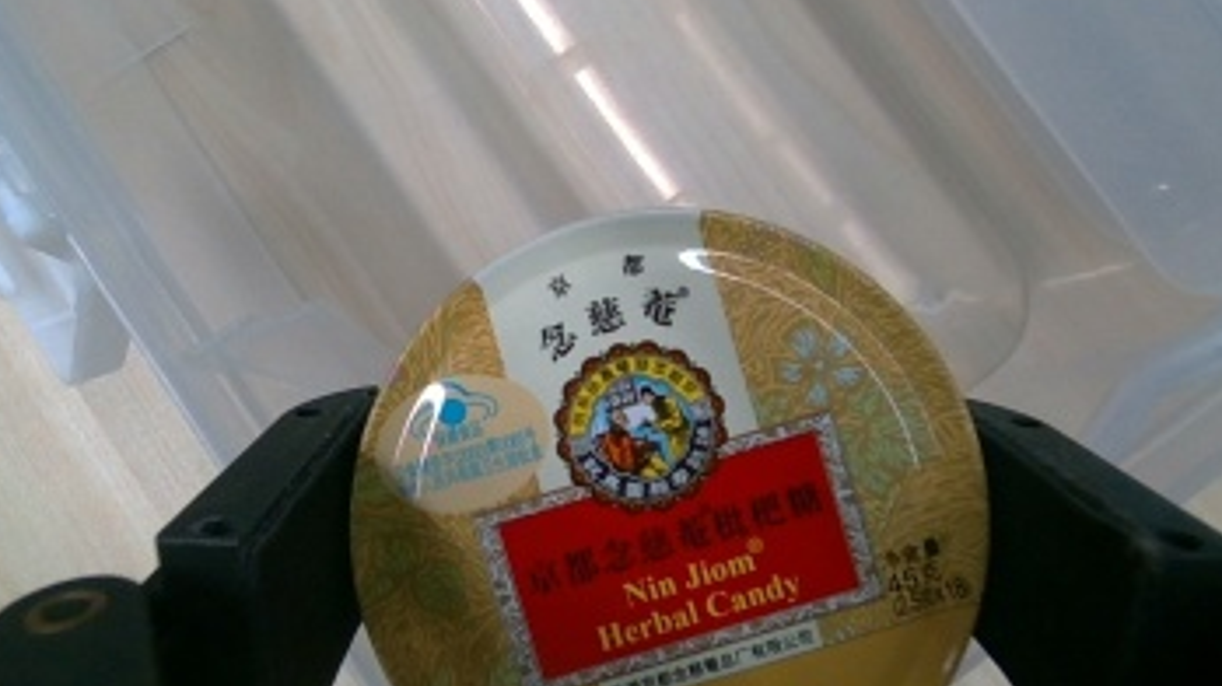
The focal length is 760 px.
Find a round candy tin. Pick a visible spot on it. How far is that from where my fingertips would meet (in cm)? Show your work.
Where the fingertips would meet: pixel (636, 421), depth ≈ 11.2 cm
Round candy tin: pixel (667, 519), depth ≈ 7.8 cm
Forward = object depth − fingertip depth = 7.8 − 11.2 = -3.4 cm
Right of the fingertips ≈ 0.0 cm
Down from the fingertips ≈ 0.8 cm
Straight-line distance = √(forward² + right² + down²) = √((-3.4)² + 0.0² + 0.8²) = 3.5 cm
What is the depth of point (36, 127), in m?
0.119
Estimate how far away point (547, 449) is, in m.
0.079
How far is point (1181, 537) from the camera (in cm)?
6.5
